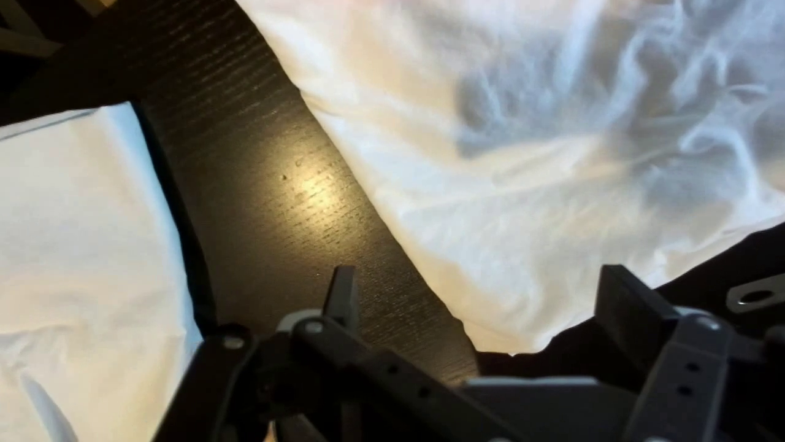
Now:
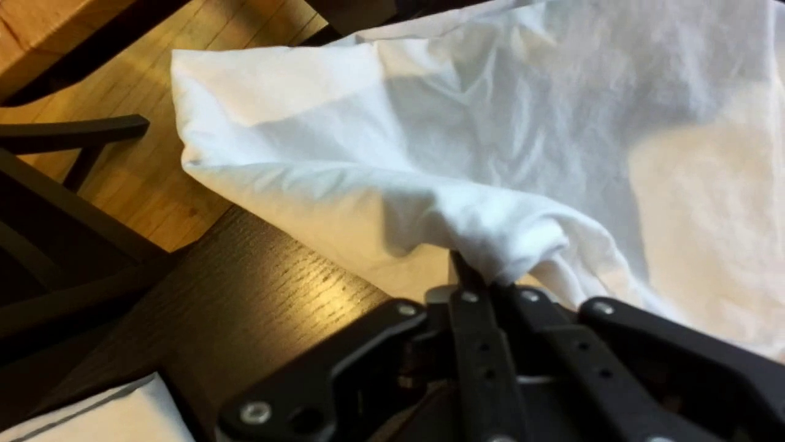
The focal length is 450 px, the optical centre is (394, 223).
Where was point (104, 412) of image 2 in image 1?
[57, 135]
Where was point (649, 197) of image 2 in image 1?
out of view
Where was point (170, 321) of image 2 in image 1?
[152, 34]
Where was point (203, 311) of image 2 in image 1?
[196, 27]
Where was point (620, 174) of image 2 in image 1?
out of view
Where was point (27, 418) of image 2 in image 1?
out of view
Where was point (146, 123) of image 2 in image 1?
out of view
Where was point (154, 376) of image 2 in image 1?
[125, 103]
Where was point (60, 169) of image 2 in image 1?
out of view
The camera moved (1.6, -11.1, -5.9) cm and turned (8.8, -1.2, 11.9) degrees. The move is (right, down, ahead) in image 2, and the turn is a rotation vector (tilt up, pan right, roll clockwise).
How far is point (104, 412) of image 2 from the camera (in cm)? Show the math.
Match in image 1: (57, 135)
Lens distortion: small
Corrected for the turn = (57, 135) rotated by (-8.8, 1.2, -11.9) degrees = (70, 274)
Disparity in y = 274 - 412 = -138 px
Pixels from centre = 274 - 223 = 51 px
Depth = (focal length * move down - pixels from centre * move ahead) / disparity = (450 * (-11.1) - 51 * (-5.9)) / (-138) = (-4995 - (-300.9)) / (-138) = -4694.1 / (-138) = 34.0 cm
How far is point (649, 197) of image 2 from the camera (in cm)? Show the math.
Match in image 1: out of view, so can't triangulate
Depth: about 25.5 cm
